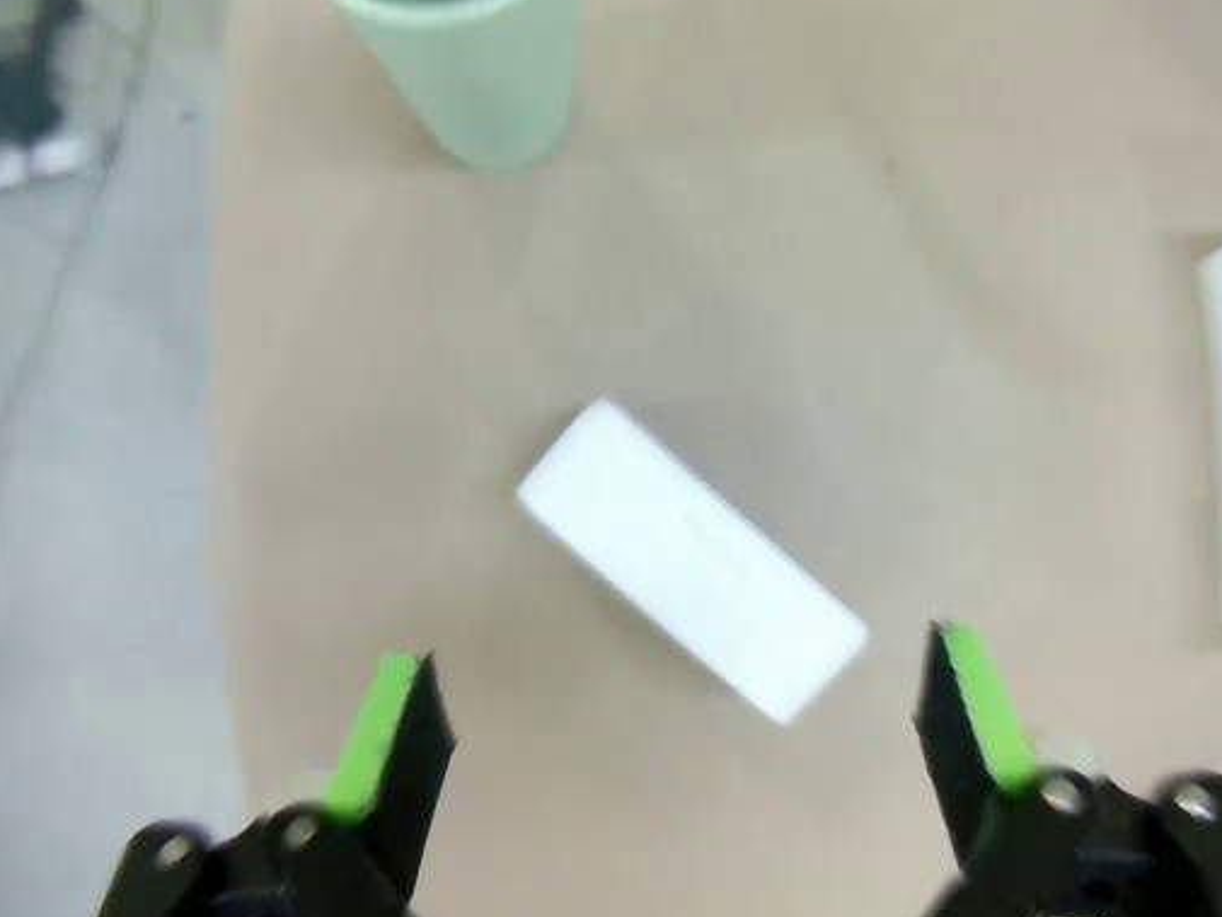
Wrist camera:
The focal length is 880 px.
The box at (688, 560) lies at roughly 31 cm from the camera.
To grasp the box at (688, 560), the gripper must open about 5 cm.
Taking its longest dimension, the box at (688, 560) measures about 13 cm.
